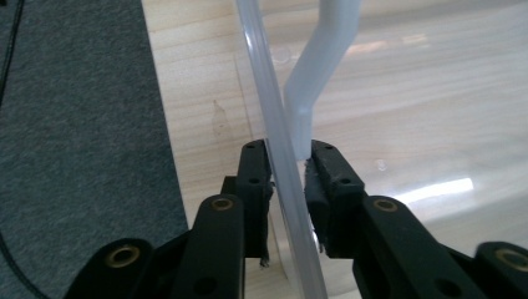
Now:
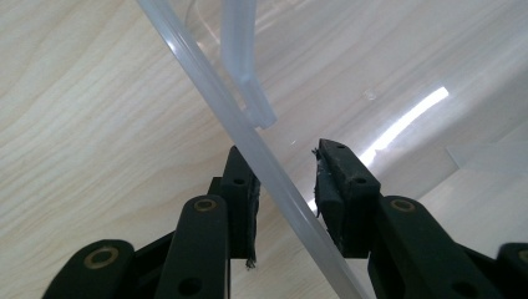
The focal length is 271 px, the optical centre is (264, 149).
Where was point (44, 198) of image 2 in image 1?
[487, 83]
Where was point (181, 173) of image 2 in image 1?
out of view
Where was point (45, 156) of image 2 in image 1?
[498, 52]
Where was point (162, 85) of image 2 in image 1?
out of view
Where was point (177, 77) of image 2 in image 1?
out of view
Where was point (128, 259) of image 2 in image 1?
on the gripper
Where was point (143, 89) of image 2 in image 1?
out of view
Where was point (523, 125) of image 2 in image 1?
out of view
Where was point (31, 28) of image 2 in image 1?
out of view
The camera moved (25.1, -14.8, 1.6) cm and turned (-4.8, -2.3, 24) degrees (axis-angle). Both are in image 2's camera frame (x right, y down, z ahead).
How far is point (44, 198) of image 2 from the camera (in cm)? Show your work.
Match in image 1: (487, 83)
Lens distortion: small
Without the rotation = (487, 83) rotated by (4.8, 2.3, -24) degrees = (460, -38)
Parallax in x = 460 − 44 = 416 px
Pixels from centre = 460 − 264 = 196 px
Depth = (focal length × move right − pixels from centre × move ahead) / parallax = (271 × 25.1 − 196 × 1.6) / 416 = (6802.1 − 313.6) / 416 = 6488.5 / 416 = 15.6 cm
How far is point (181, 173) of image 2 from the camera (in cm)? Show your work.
Match in image 1: out of view, so can't triangulate
Estimated depth ≈ 15.8 cm
